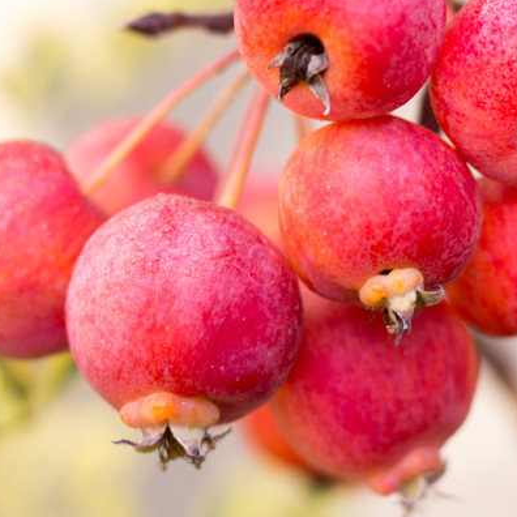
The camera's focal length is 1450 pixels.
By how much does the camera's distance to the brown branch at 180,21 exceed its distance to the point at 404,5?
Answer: 1.5 inches
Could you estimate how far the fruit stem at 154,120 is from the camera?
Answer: 6.4 inches
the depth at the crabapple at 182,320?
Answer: 5.2 inches
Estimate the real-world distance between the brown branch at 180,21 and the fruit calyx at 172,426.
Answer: 2.0 inches
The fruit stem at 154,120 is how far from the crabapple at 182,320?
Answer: 1.4 inches
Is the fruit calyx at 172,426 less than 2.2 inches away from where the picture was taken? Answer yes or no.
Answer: no
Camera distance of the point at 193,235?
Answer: 5.3 inches
